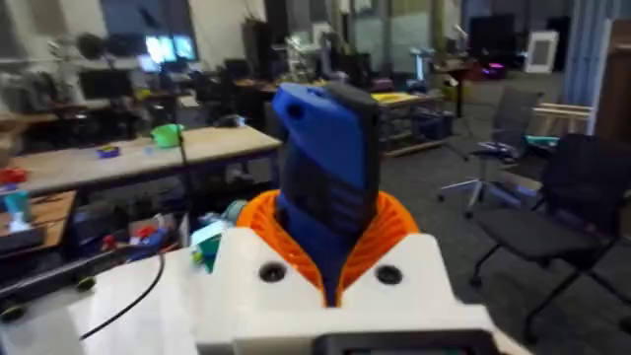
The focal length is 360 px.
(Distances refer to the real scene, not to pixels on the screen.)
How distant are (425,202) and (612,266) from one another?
1366 millimetres

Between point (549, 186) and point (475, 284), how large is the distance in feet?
2.317

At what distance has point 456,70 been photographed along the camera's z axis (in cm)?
510.2

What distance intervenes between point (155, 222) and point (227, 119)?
1.921 meters

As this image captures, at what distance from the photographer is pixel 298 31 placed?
5608 mm

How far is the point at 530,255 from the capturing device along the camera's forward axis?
1.661 meters

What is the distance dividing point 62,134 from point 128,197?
4.307 ft

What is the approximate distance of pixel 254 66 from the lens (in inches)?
213.50

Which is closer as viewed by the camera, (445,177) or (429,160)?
(445,177)

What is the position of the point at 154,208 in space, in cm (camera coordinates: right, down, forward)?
(-125.1, 27.6, 272.2)

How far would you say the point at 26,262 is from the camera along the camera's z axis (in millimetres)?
1350

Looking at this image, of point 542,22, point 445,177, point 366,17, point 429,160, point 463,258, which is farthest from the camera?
point 366,17

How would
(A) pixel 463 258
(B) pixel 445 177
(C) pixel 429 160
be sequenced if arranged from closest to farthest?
(A) pixel 463 258, (B) pixel 445 177, (C) pixel 429 160

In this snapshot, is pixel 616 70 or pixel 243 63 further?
pixel 243 63

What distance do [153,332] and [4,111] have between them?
4493 mm

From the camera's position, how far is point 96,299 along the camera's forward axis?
79.5 cm

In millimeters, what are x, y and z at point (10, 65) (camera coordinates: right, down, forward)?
(-3651, -1258, 4247)

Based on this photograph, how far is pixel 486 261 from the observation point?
2333 mm

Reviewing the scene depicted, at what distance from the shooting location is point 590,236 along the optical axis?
5.782 feet

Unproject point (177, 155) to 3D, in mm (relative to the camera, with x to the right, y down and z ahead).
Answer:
(-913, -108, 2318)

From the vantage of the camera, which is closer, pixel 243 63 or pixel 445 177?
pixel 445 177

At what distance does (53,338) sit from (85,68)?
188.42 inches

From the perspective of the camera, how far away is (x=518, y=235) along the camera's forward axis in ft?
5.932
